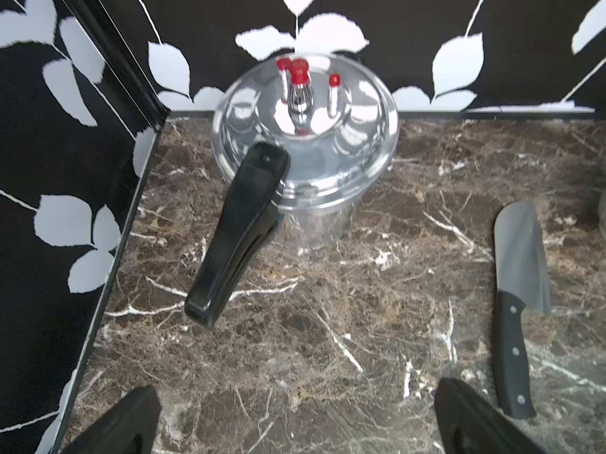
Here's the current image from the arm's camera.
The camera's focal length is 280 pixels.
Prompt: Which of the gripper's sides, left or right, faces the long black handle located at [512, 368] from the wrist camera's view?
Response: Right.

Prompt: Do you disagree or agree: the gripper isn't to the left of the long black handle in the wrist camera image.
Response: Disagree.

